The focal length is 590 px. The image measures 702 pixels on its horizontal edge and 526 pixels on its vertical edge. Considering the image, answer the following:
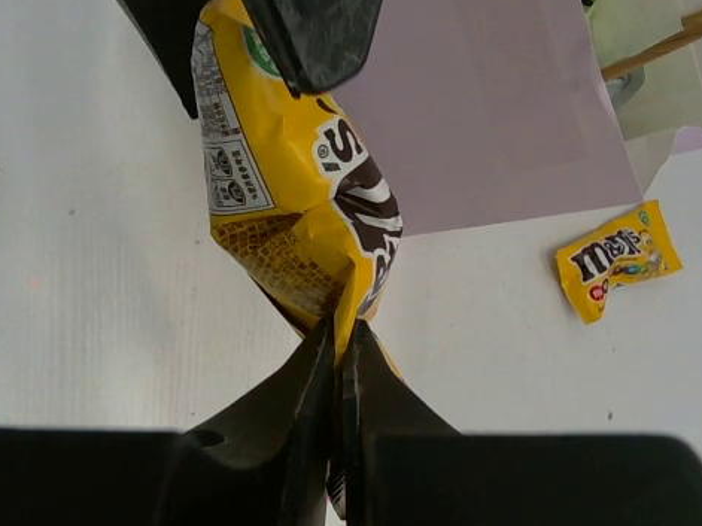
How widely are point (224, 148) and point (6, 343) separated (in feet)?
0.736

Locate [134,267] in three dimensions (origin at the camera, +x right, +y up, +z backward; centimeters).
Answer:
(-11.6, -0.2, -31.6)

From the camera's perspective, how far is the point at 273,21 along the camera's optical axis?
0.088 meters

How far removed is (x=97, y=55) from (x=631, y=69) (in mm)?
263

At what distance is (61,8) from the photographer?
11.99 inches

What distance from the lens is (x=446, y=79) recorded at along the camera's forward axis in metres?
0.244

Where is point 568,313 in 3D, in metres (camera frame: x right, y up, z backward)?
(0.175, -0.041, -0.465)

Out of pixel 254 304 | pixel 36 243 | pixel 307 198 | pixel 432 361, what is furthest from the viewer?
pixel 432 361

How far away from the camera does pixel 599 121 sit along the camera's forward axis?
0.193m

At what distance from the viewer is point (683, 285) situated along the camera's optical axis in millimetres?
535

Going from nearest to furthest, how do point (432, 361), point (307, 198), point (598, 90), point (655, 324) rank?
point (307, 198), point (598, 90), point (432, 361), point (655, 324)

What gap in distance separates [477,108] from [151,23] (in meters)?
0.130

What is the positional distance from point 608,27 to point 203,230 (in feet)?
0.757

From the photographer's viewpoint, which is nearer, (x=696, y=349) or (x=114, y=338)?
(x=114, y=338)

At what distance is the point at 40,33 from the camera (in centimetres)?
30.0

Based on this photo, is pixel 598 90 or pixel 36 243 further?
pixel 36 243

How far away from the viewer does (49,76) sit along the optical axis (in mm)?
301

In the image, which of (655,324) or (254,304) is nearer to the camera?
(254,304)

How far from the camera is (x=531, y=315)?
1.462ft

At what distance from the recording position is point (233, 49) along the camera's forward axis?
4.55 inches

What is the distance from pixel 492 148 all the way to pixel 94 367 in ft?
0.741

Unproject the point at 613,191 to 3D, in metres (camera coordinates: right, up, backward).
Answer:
(0.093, 0.025, -0.203)

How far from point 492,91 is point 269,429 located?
18.5 cm
